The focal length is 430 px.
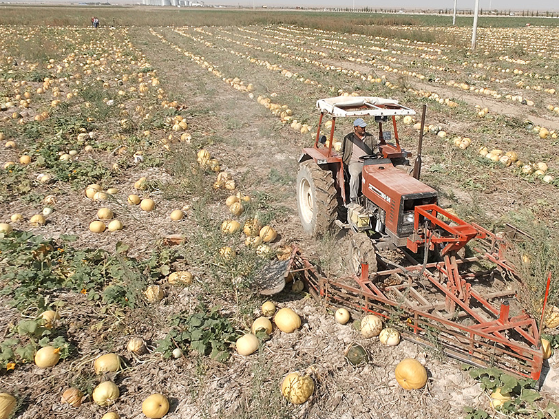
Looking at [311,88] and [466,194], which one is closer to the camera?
[466,194]

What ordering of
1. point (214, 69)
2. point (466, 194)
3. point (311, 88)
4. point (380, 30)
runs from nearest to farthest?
point (466, 194), point (311, 88), point (214, 69), point (380, 30)

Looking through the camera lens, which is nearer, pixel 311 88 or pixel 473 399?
pixel 473 399

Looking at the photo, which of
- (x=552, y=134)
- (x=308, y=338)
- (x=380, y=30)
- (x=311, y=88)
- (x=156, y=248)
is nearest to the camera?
(x=308, y=338)

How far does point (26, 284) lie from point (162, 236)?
76.7 inches

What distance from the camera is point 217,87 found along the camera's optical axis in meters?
17.5

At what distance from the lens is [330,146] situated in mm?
6523

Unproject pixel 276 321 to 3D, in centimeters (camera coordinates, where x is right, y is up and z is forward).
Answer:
(-3, -127, 487)

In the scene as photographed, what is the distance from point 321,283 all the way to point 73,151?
7.69 m

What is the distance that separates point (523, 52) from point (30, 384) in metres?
30.0

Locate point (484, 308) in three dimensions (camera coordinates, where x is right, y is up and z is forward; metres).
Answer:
(2.38, -1.15, 4.97)

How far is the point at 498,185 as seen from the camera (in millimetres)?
8456

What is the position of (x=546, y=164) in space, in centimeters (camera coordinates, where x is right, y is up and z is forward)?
(590, 100, 941)

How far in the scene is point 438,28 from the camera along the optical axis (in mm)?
51149

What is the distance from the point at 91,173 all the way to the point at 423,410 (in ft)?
25.4

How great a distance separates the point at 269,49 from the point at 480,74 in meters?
13.6

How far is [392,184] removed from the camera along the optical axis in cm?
511

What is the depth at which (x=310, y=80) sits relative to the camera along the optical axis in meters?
18.1

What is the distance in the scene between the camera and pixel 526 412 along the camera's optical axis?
12.1ft

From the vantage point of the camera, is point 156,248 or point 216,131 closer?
point 156,248

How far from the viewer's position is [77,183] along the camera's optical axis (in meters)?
8.67

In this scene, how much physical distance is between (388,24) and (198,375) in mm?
54872

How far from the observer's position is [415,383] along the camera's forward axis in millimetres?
3979
